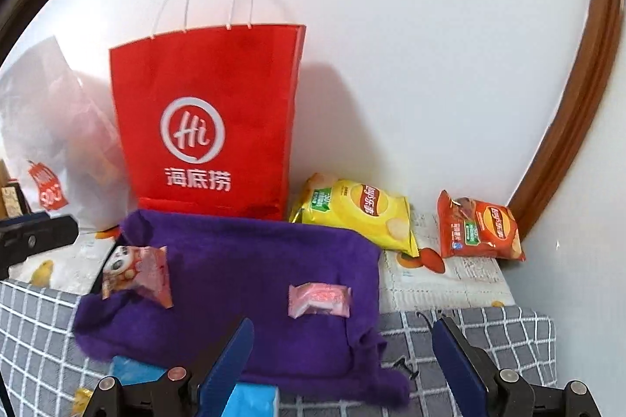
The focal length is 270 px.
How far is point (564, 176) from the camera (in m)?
0.38
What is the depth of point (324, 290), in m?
0.29
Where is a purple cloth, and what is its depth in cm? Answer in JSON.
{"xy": [251, 266], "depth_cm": 32.2}
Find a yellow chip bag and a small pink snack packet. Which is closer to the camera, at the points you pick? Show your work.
Yellow chip bag: pixel (360, 209), depth ≈ 38.0 cm
Small pink snack packet: pixel (319, 298), depth ≈ 28.0 cm
Compare the depths: 28.0 < 38.0
Answer: small pink snack packet
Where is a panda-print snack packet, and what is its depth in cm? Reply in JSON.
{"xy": [135, 276], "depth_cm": 22.3}
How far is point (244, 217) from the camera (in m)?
0.33
